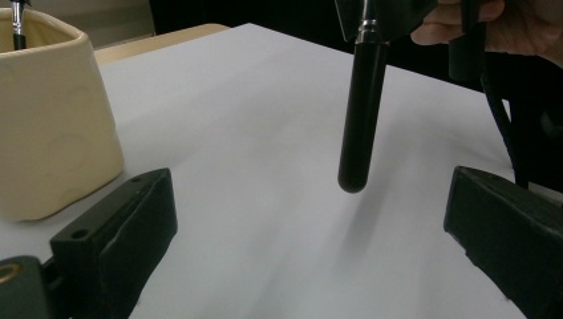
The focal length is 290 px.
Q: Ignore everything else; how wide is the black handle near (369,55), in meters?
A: I'd put it at 0.015 meters.
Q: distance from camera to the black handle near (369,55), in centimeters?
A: It's about 13.6 centimeters away.
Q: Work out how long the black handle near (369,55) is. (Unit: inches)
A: Estimated 3.0 inches.
